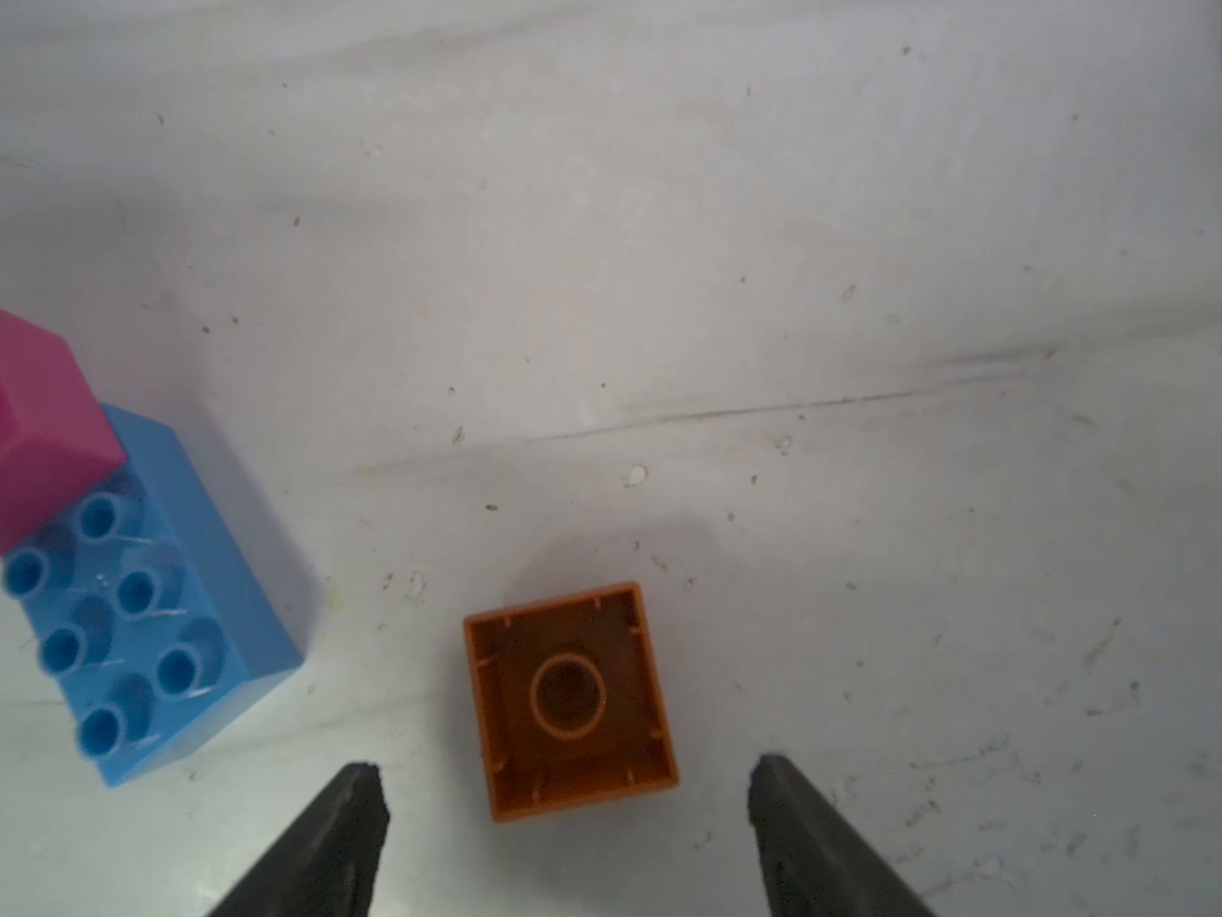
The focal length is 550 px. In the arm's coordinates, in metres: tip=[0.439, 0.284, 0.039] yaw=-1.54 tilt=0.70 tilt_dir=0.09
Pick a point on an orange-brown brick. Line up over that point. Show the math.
Orange-brown brick: pixel (569, 669)
Spot straight below the gripper: (561, 791)
Offset right in the image: about 0.001 m
Offset up in the image: about 0.019 m
Image right, in the arm's axes = (cos(yaw), sin(yaw)) = (cos(-1.54), sin(-1.54)) = (0.031, -1.000)
Image up, in the arm's axes = (-sin(yaw), cos(yaw)) = (1.000, 0.031)
Move = offset right * image right + offset up * image up = 0.001 * (0.031, -1.000) + 0.019 * (1.000, 0.031) = (0.019, 0.000) m
New position = tip + move = (0.439, 0.284) + (0.019, 0.000) = (0.458, 0.284) m
Length of the move = sqrt(0.019^2 + 0.000^2) = 0.019 m
Lined up before moving (within 0.02 m)? 0.019 < 0.02, so yes
